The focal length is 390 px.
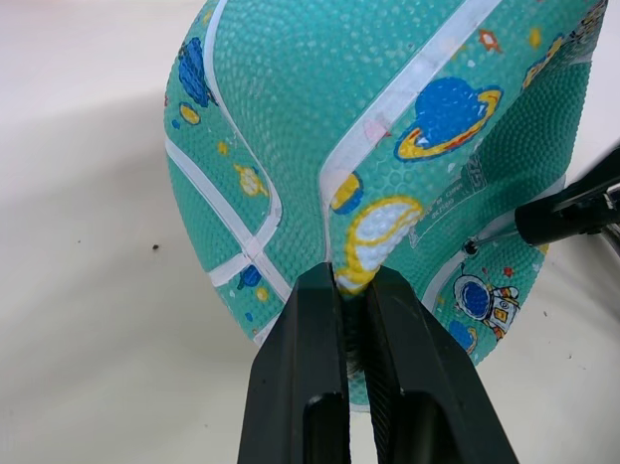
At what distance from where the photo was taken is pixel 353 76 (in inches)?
3.03

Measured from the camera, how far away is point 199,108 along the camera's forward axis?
0.12 meters

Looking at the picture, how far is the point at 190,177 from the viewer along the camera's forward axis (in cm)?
13.2

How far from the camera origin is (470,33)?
0.07 meters

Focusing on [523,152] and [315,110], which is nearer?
[315,110]

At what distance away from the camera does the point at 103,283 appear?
0.641 feet

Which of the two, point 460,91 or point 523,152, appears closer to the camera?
point 460,91

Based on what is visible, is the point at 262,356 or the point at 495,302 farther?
the point at 495,302

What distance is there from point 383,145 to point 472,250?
0.362 ft

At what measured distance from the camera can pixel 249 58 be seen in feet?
0.30

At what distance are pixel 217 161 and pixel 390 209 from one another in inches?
2.72

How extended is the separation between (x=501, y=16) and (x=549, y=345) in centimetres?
19.6

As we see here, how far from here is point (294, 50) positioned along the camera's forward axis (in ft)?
0.28

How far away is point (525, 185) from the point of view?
0.17 metres

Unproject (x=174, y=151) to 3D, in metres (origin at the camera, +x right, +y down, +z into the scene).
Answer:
(-0.046, -0.027, 0.133)

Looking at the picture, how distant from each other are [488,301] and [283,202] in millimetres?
100

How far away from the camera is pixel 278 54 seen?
0.285ft

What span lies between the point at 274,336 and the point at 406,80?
0.05 m

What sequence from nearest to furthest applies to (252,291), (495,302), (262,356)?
(262,356) → (252,291) → (495,302)

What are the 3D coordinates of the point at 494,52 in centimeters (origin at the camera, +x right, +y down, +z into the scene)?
(3.5, -3.4, 7.4)

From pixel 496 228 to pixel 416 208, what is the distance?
0.11 metres

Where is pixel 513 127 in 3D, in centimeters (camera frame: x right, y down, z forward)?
(8.2, -4.2, 15.9)

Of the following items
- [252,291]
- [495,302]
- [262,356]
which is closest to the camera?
[262,356]
